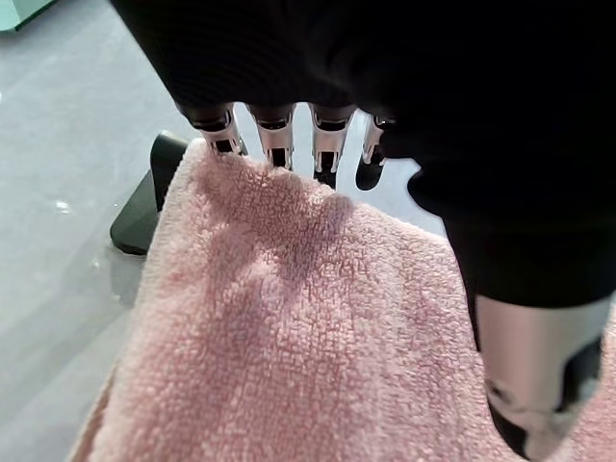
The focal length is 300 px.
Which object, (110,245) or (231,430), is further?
(110,245)

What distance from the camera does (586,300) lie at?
0.174 ft

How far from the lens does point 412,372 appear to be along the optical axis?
0.148 metres

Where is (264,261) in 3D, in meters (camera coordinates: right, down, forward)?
(-0.025, 0.007, 0.150)

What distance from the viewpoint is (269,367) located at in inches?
5.06

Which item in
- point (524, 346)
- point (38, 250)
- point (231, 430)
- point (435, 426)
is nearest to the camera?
point (524, 346)

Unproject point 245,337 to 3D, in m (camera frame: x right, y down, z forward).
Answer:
(-0.031, 0.040, 0.135)

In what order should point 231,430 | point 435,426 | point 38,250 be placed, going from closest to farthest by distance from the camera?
point 231,430
point 435,426
point 38,250

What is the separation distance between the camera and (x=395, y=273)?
0.522 feet

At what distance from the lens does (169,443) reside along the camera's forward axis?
11.4 cm

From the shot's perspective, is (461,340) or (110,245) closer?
(461,340)

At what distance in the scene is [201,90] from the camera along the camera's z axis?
0.318 ft

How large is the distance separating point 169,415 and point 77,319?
8.2 cm

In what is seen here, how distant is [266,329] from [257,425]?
0.038 metres

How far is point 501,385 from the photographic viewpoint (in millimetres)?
76

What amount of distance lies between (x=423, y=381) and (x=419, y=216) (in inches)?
6.35

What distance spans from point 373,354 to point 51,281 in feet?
0.572

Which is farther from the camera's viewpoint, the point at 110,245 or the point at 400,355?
the point at 110,245

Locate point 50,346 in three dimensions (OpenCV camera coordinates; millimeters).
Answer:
(-129, 48, 147)

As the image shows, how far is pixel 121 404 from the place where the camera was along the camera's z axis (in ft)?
0.387

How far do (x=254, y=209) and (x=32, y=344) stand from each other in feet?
0.411

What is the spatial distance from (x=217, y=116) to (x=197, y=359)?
103 millimetres

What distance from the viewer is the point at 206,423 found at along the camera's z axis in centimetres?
11.8
